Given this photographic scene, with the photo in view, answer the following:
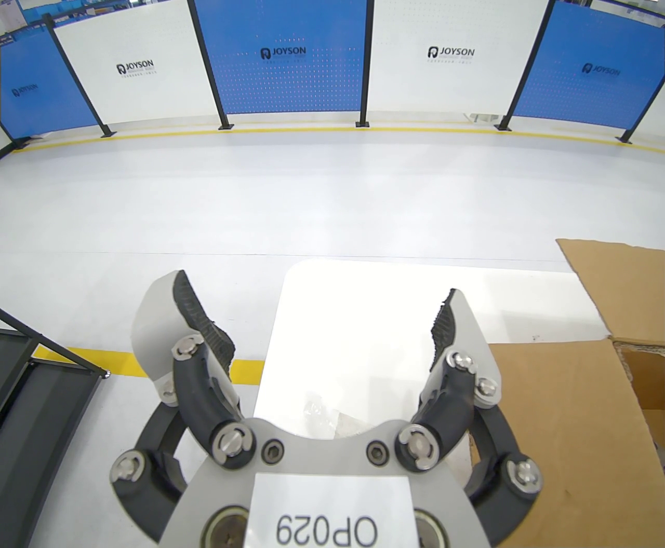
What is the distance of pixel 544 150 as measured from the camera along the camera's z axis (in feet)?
7.184

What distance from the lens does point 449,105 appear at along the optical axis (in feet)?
7.628

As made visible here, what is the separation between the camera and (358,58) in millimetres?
2085

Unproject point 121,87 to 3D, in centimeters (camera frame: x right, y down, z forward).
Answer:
(-199.1, -190.7, 229.4)

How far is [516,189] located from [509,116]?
3.932 ft

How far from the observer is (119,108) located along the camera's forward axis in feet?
8.000

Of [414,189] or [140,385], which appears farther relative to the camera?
[414,189]

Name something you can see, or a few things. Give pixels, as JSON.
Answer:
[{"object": "crumpled clear wrapper", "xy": [322, 412]}]

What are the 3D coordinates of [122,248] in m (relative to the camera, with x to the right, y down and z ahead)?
(-1.206, -0.185, 1.472)

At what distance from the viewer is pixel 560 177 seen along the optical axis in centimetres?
190.5

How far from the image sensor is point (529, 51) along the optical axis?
6.345ft

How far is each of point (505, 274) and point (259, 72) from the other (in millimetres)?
2715

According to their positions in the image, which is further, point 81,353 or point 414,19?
point 414,19

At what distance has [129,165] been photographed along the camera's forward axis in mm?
2096

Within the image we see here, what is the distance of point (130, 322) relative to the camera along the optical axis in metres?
1.177

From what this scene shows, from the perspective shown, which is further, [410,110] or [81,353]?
[410,110]

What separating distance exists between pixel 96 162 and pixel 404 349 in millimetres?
3077

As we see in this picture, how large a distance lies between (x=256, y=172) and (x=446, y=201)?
141.8cm
